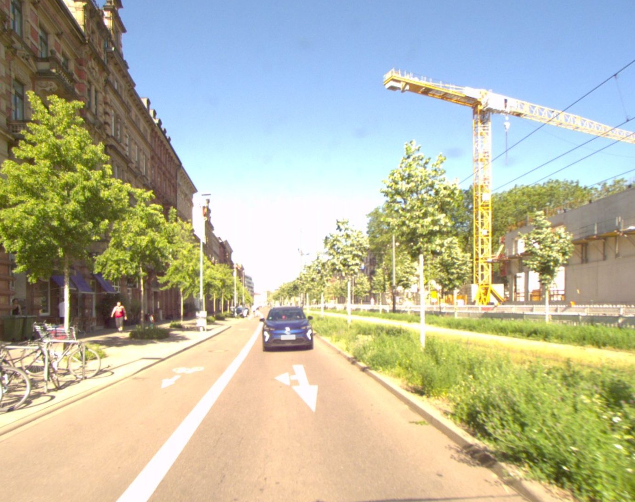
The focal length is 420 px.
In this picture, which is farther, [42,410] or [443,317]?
[443,317]

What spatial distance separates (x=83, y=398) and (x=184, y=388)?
2.00 m

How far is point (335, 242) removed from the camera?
20798 millimetres

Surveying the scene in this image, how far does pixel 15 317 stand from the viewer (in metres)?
15.3

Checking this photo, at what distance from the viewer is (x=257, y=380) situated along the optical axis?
9394mm

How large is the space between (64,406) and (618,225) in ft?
148

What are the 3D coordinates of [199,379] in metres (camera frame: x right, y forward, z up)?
(-2.89, 9.60, -3.08)

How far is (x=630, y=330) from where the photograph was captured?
16393 millimetres

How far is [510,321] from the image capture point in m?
26.6

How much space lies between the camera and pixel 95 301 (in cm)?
2530

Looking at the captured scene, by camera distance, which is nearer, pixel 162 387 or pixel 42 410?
pixel 42 410

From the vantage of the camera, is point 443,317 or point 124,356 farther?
point 443,317

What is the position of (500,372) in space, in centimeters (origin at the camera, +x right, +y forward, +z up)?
(304, 722, -207)

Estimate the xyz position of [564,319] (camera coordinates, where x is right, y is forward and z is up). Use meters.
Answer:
(12.24, 22.24, -3.58)

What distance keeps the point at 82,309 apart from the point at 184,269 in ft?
24.5

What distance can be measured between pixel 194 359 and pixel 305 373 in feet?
17.1

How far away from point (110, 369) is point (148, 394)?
346 cm

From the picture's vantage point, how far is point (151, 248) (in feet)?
64.5

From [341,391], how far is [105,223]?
8.48 meters

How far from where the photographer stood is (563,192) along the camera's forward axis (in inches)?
2900

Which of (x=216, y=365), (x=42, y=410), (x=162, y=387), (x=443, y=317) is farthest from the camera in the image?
(x=443, y=317)

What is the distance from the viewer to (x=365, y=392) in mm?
7813

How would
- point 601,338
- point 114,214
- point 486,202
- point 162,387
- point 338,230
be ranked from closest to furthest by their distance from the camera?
point 162,387 → point 114,214 → point 601,338 → point 338,230 → point 486,202
